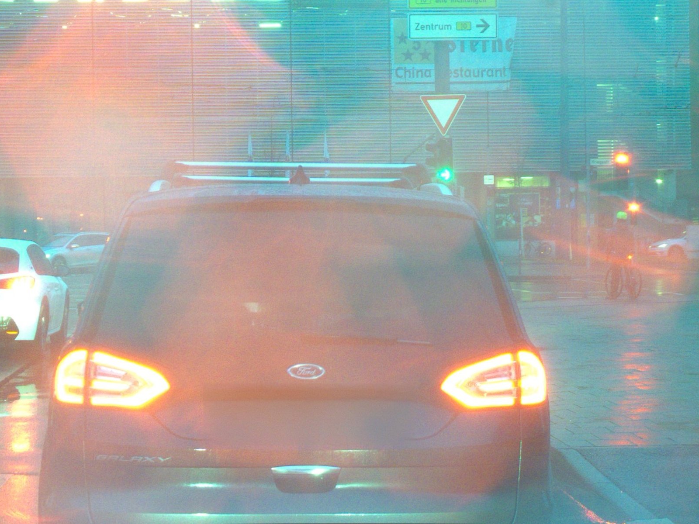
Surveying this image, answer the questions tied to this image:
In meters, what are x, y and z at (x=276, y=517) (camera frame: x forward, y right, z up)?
(4.69, -0.23, -0.79)

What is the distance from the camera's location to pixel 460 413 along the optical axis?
15.8 feet

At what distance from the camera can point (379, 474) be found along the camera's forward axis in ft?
15.5

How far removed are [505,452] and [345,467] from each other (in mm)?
518

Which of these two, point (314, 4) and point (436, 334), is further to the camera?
point (314, 4)

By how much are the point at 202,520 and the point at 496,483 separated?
0.93 meters

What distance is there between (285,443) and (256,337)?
0.35 metres

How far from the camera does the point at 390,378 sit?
186 inches

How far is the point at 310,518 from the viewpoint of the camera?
4689 millimetres

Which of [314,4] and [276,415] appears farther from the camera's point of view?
[314,4]

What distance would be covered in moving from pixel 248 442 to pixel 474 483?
734 millimetres

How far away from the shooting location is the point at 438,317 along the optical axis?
476 centimetres

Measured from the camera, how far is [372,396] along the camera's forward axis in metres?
4.74

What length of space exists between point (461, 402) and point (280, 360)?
0.60m

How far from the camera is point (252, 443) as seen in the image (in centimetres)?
468

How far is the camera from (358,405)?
15.6ft

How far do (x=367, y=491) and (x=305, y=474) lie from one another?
216 millimetres

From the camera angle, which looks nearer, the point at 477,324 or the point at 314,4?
the point at 477,324

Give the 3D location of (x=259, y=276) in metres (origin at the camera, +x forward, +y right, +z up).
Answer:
(4.79, -0.29, -0.05)

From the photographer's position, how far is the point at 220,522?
15.4 ft

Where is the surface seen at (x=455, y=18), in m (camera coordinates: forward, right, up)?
(27.04, 1.92, 4.38)
